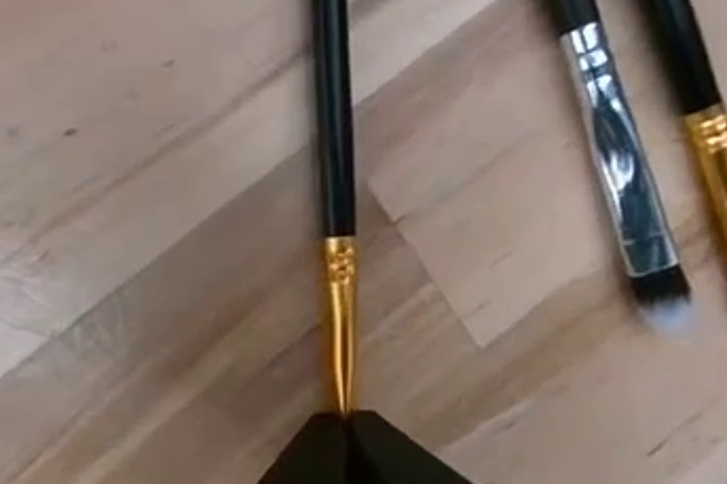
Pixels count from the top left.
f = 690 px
> Please, the length of the silver ferrule at pixel column 616, row 140 (centimeters)? Use a full sentence.
The actual length of the silver ferrule at pixel column 616, row 140 is close to 3.7 centimetres.
> Tell me how far into the scene the silver ferrule at pixel column 616, row 140 sits, measured from the camera. [centimeters] Use a full sentence.
In camera coordinates, the silver ferrule at pixel column 616, row 140 has a depth of 9.8 centimetres.
> What's the camera's distance to the gold ferrule at pixel column 343, row 256 (centimeters)? Use a full sentence.
The distance between the lens and the gold ferrule at pixel column 343, row 256 is 9.4 centimetres.
> Distance of the silver ferrule at pixel column 616, row 140 relative to the gold ferrule at pixel column 343, row 256 (centimeters)? Use a full sentence.
The segment joining the gold ferrule at pixel column 343, row 256 and the silver ferrule at pixel column 616, row 140 has a length of 4.3 centimetres.
